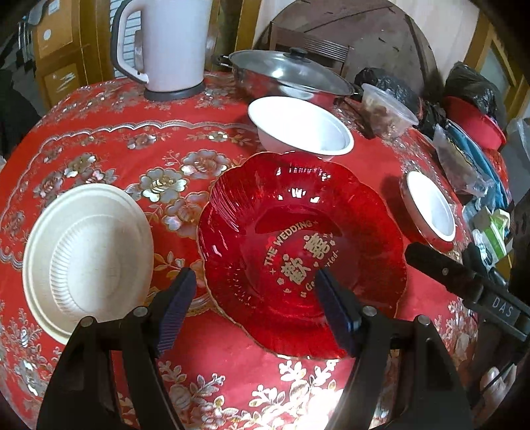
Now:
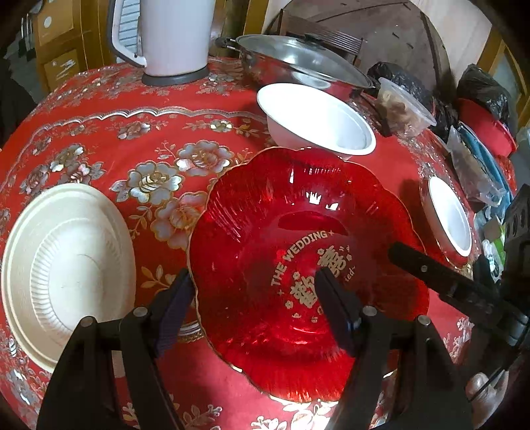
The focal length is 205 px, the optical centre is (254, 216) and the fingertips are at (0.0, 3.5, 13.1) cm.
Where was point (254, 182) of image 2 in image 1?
[247, 182]
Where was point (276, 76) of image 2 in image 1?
[265, 90]
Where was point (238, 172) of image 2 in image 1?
[233, 174]
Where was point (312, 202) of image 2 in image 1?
[297, 196]
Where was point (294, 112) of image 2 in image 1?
[281, 122]
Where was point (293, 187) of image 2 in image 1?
[281, 185]
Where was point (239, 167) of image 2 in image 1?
[234, 169]
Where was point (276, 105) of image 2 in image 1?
[265, 118]
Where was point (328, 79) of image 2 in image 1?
[311, 90]
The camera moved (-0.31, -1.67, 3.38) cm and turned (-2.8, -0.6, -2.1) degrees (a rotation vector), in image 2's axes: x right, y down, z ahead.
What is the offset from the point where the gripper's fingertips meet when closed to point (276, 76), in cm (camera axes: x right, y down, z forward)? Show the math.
Match in image 1: (265, 90)
Lens distortion: too large to triangulate
Depth ≈ 24.6 cm
Right of the camera ≈ 3.2 cm
Down from the camera ≈ -20.5 cm
Offset = (right, down, depth) - fingertips = (3.2, -20.5, 24.6) - (0.0, 3.5, 13.1) = (3.2, -24.0, 11.5) cm
Between the fingers? no
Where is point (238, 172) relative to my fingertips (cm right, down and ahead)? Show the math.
Match in image 1: (233, 174)
Lens distortion: too large to triangulate
Depth ≈ 14.3 cm
Right of the camera ≈ -1.2 cm
Down from the camera ≈ -3.2 cm
Offset = (right, down, depth) - fingertips = (-1.2, -3.2, 14.3) - (0.0, 3.5, 13.1) = (-1.2, -6.7, 1.2) cm
Between the fingers? no
